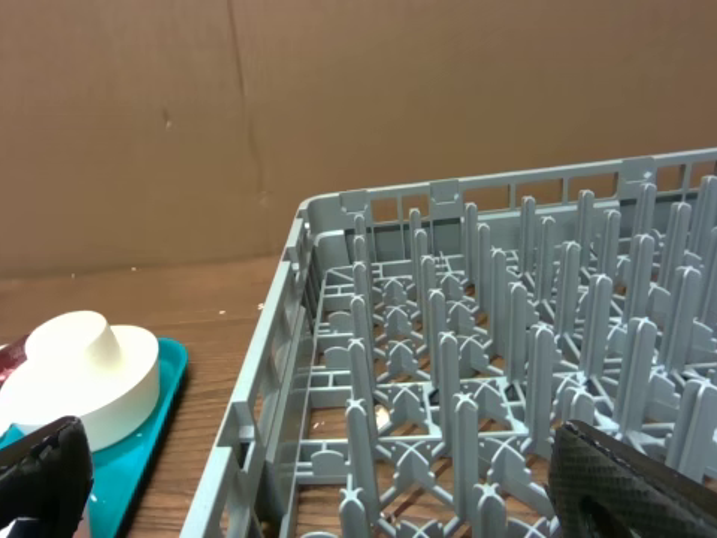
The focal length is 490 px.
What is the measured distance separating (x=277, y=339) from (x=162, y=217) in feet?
1.329

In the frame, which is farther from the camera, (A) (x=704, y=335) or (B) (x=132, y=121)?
(B) (x=132, y=121)

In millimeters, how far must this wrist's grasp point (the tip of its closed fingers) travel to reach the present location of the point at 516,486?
225

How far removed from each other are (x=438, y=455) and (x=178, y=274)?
44.8cm

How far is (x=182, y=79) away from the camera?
1.803ft

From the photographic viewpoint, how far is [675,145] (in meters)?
0.582

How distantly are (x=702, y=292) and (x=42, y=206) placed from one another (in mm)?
743

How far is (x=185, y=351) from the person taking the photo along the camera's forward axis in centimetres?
42.9

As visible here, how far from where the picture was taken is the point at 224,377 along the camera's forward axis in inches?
16.43

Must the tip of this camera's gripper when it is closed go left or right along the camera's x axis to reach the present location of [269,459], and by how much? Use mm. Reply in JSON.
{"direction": "left", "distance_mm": 40}

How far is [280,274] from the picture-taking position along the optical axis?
34.4 cm

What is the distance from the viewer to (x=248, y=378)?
0.242m

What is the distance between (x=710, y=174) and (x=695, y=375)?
238 millimetres

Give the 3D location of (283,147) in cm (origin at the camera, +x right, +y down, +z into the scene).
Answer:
(-9.3, -14.8, 58.4)

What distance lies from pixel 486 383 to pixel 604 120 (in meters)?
0.383

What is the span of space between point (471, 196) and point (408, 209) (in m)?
0.071

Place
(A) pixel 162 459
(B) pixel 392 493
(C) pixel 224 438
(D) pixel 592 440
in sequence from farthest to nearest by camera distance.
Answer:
1. (A) pixel 162 459
2. (B) pixel 392 493
3. (C) pixel 224 438
4. (D) pixel 592 440

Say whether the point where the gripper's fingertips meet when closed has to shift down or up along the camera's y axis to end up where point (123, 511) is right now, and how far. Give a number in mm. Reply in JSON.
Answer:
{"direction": "down", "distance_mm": 118}

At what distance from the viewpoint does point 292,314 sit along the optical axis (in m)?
0.345

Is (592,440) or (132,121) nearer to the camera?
(592,440)

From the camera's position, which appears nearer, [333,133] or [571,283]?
[571,283]

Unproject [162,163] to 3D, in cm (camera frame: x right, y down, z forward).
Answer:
(-25.0, -13.4, 59.5)

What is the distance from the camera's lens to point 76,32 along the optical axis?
52.7 centimetres

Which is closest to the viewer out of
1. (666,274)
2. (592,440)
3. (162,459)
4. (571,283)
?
(592,440)

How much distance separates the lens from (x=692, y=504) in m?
0.066

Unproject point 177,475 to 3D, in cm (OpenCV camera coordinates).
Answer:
(-12.5, 14.2, 32.3)

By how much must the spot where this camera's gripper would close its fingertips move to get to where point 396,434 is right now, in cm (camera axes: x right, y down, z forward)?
(3.4, 8.0, 24.4)
